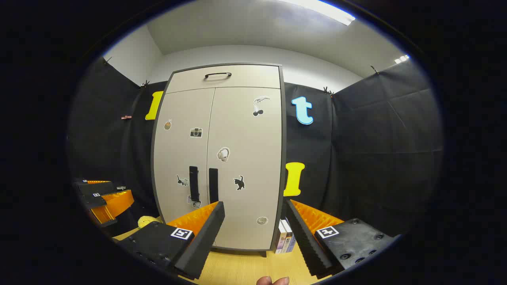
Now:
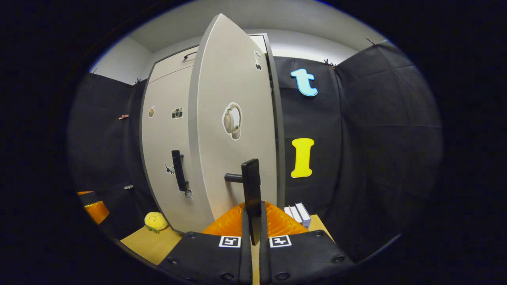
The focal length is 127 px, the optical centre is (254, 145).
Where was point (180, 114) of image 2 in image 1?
[198, 134]
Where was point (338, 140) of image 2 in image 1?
[326, 164]
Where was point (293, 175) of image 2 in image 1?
[284, 193]
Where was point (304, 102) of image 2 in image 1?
[299, 129]
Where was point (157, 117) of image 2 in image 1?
[174, 132]
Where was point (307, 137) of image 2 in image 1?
[299, 161]
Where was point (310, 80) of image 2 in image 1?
[308, 109]
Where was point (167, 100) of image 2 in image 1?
[186, 118]
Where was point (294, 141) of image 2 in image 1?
[287, 165]
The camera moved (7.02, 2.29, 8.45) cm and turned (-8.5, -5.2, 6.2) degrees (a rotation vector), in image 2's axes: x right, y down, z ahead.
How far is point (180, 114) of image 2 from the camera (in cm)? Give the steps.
Same point in image 1: (198, 134)
Lens distortion: too large to triangulate
Estimated depth ~ 34.2 cm
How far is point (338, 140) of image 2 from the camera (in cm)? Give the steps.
Same point in image 1: (326, 164)
Lens distortion: too large to triangulate
Estimated depth ~ 85.9 cm
